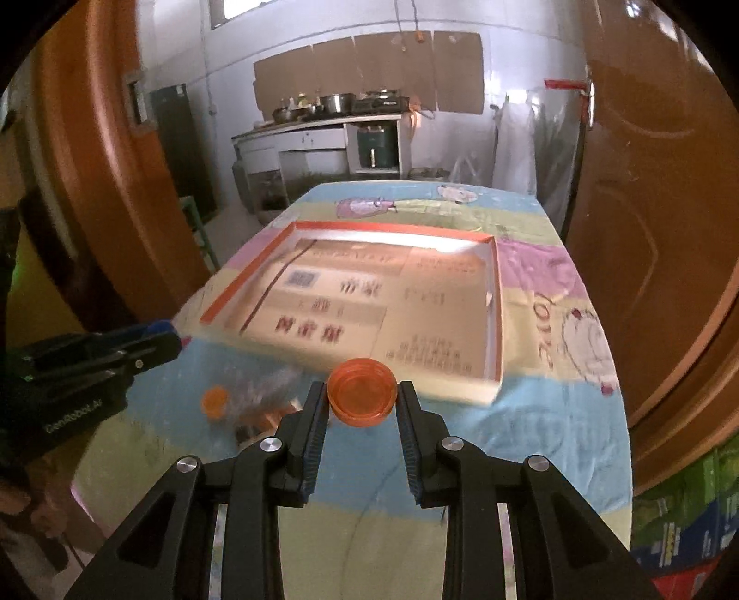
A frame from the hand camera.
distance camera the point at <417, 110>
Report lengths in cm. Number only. 158.4
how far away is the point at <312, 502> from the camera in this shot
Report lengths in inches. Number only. 6.6
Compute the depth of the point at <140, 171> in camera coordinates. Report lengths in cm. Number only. 23.6
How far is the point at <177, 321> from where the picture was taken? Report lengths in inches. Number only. 12.7
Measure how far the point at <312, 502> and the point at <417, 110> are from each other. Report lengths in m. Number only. 2.148
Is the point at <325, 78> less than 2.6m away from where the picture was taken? Yes.
